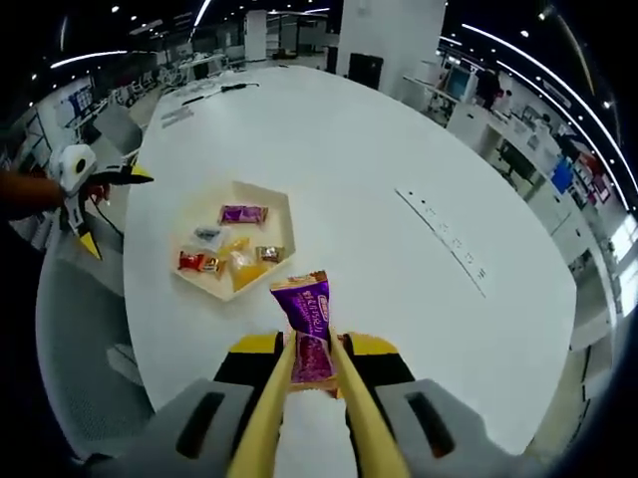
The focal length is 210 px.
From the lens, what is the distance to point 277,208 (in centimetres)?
35.0

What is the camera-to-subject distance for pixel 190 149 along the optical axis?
0.476 m

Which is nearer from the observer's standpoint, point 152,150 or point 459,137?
point 152,150

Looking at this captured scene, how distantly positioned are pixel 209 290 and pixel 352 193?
1.009 feet

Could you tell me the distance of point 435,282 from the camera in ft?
1.004

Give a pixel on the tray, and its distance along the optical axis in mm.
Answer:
(282, 214), 342 mm

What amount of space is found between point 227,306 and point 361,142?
51.3 centimetres

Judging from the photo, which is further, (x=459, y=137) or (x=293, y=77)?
(x=459, y=137)

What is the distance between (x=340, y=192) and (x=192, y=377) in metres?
0.403

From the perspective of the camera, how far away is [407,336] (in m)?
0.256

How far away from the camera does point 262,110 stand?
2.077 feet

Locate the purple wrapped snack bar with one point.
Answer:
[310,324]

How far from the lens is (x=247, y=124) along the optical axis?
55.7 cm

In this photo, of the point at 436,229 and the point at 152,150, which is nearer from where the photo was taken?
the point at 436,229

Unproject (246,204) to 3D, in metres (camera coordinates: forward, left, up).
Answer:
(0.362, 0.125, 0.067)

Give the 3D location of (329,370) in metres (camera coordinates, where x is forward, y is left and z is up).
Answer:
(0.103, -0.008, -0.073)

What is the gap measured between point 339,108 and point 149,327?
858mm

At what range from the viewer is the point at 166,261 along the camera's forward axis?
0.951ft

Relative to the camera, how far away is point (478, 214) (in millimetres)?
414
